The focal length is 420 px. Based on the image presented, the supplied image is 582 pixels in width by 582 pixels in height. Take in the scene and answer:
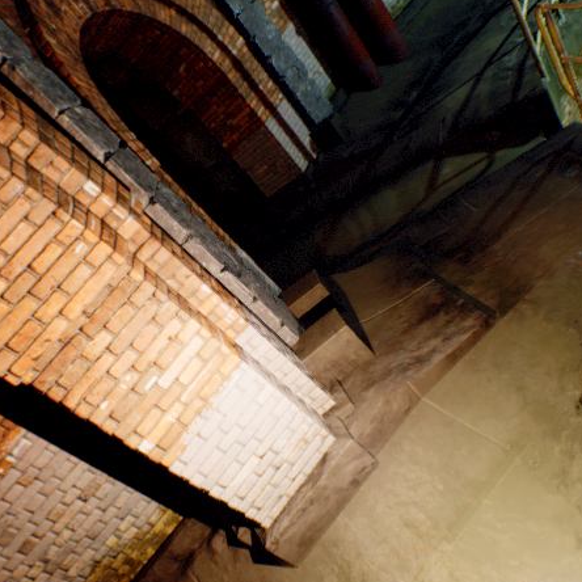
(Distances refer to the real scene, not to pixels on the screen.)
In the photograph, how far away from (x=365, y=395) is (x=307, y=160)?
541 cm

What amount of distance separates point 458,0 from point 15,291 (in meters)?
10.1

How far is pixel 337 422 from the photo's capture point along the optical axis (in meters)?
3.37

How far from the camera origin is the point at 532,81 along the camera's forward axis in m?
5.72

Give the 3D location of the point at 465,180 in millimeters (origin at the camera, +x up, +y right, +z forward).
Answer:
(1380, 2151, 5632)

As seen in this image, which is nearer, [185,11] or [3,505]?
[3,505]

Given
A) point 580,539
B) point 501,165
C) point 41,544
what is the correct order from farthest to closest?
point 501,165 > point 41,544 > point 580,539

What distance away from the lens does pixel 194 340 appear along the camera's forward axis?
8.40 ft

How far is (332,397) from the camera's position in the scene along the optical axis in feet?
11.7

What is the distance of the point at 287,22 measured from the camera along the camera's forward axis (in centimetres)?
783

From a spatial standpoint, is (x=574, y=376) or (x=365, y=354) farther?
(x=365, y=354)

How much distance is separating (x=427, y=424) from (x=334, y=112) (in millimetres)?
6727

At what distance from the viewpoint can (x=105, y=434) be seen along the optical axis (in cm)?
265

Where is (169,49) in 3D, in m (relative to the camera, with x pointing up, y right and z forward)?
(3.61, -1.85, 6.26)

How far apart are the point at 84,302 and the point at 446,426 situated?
2.72 m

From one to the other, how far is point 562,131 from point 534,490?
3.72 meters

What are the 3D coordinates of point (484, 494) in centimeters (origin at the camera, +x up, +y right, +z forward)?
(-138, 128, 294)

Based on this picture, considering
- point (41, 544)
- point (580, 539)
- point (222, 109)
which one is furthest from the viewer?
point (222, 109)

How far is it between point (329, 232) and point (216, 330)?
14.4ft

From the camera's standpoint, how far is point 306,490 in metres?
3.11

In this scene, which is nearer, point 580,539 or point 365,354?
point 580,539

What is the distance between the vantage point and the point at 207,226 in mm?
4100

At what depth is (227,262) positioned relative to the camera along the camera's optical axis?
352 centimetres
